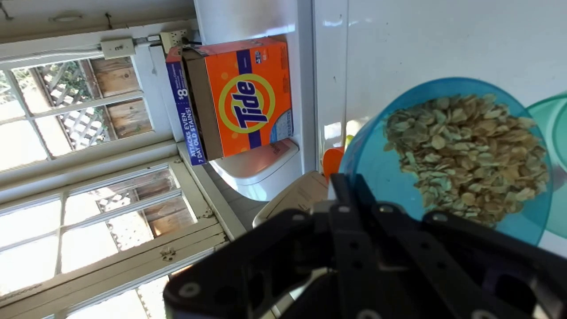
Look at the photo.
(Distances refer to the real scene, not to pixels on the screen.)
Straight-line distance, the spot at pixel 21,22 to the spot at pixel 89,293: 96.8 cm.
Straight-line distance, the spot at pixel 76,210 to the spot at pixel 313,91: 106.5 cm.
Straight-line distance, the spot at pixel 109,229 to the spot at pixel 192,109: 78.5 cm.
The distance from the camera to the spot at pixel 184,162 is 142.7 cm.
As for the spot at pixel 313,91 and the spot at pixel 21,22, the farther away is the spot at pixel 21,22.
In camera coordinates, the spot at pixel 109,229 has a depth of 117.6 cm.
